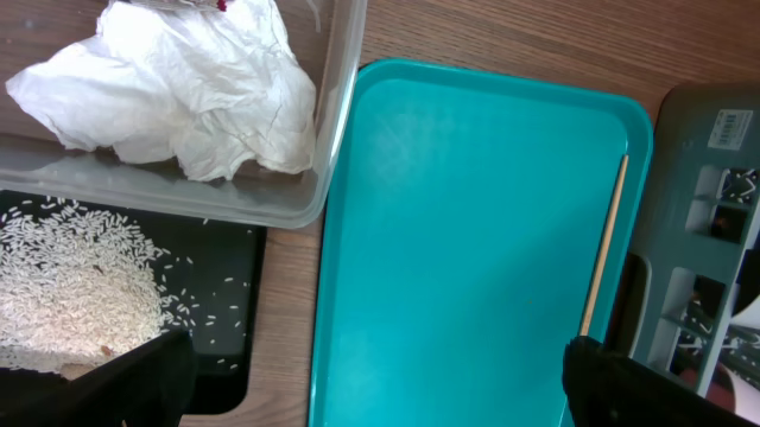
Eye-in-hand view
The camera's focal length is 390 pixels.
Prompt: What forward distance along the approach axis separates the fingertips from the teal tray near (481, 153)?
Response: 26.8 centimetres

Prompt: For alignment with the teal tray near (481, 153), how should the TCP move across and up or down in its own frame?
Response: Right by 9.1 centimetres, then down by 3.2 centimetres

